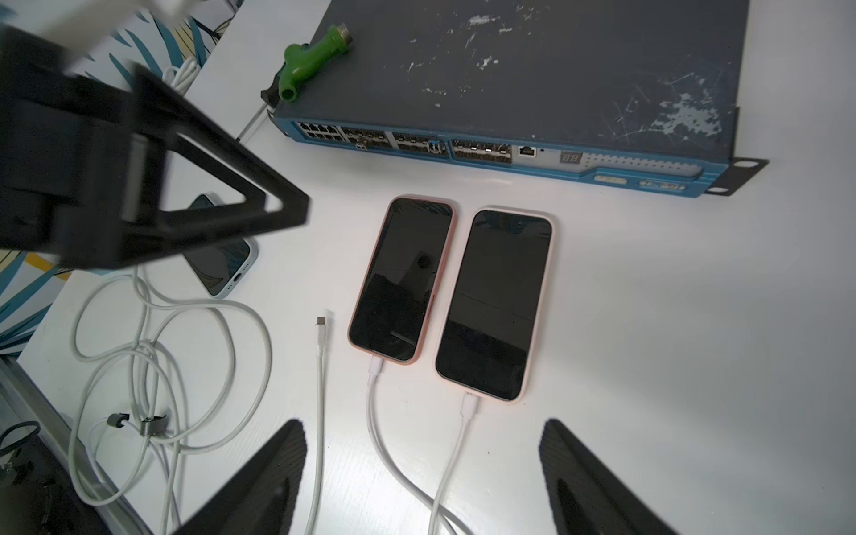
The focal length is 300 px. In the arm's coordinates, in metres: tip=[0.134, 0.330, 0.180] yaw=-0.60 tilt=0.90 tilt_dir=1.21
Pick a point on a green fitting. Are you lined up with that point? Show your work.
Green fitting: pixel (314, 60)
Spot straight below the gripper: (479, 414)
Gap right in the image ≈ -0.159 m
Gap up in the image ≈ 0.348 m
Image right, in the arm's axes = (cos(yaw), sin(yaw)) = (cos(-0.60), sin(-0.60)) = (0.825, -0.565)
Image up, in the arm's axes = (-sin(yaw), cos(yaw)) = (0.565, 0.825)
Move = gap right × image right + gap up × image up = -0.159 × (0.825, -0.565) + 0.348 × (0.565, 0.825) = (0.065, 0.377) m
Target = tip + move = (0.134, 0.330) + (0.065, 0.377) = (0.199, 0.707) m
Length of the move = √(0.065² + 0.377²) = 0.383 m
Lined up (within 0.02 m)? 0.383 ≥ 0.02, so no
